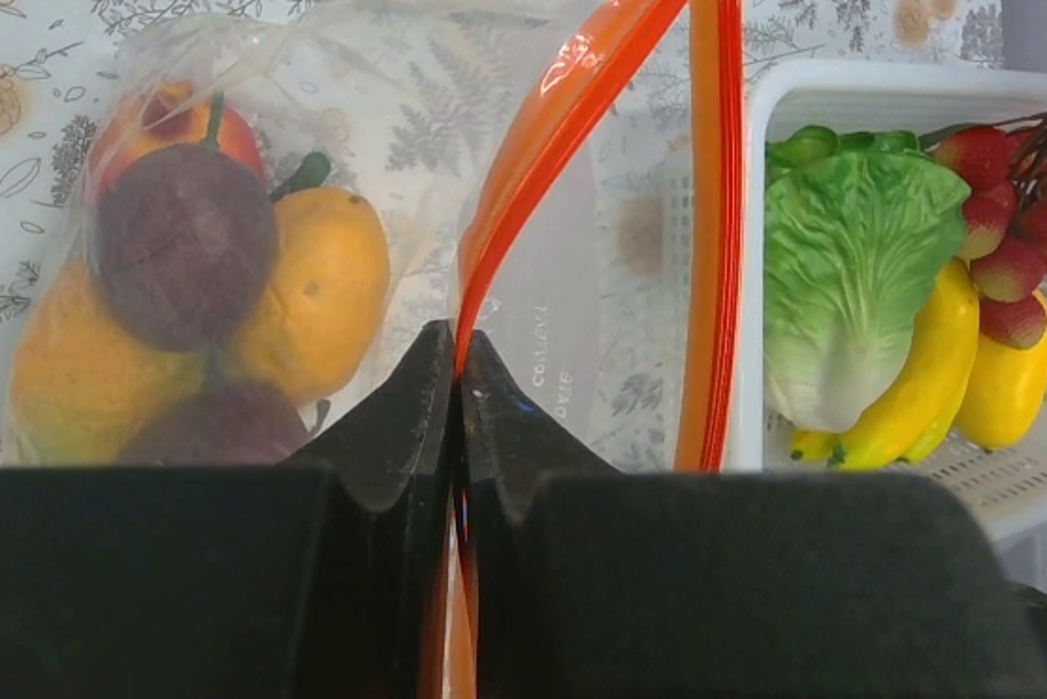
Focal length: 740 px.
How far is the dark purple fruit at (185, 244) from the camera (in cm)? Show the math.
Actual size ≈ 6.7 cm
Edges: (133, 162), (238, 327)
Apparent size = √((238 - 133)² + (327 - 162)²) = 196 px
Depth = focal length × actual size / apparent size = 740 × 6.7 / 196 = 25.3 cm
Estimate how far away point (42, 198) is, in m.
0.296
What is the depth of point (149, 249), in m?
0.244
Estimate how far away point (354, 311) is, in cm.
28.2
